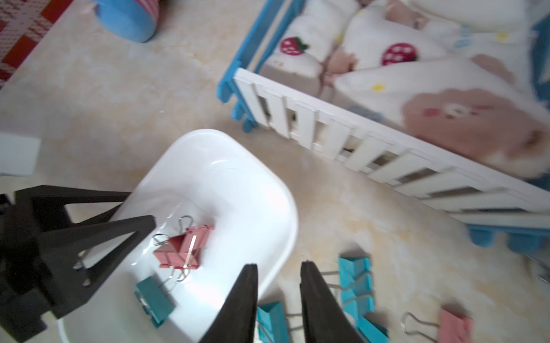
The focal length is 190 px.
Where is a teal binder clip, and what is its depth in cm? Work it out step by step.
Location: (354, 268)
Opposite edges: (341, 290), (372, 287)
Apparent size = sqrt((372 - 341)^2 + (290 - 287)^2) = 31 px
Real size ≈ 3.6 cm
Distance = focal length * real size / apparent size = 190 * 3.6 / 31 = 22.1 cm
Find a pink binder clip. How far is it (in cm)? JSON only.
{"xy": [455, 326], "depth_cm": 18.6}
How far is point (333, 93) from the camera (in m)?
0.223
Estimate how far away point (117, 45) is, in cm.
34.7
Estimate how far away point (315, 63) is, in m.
0.239
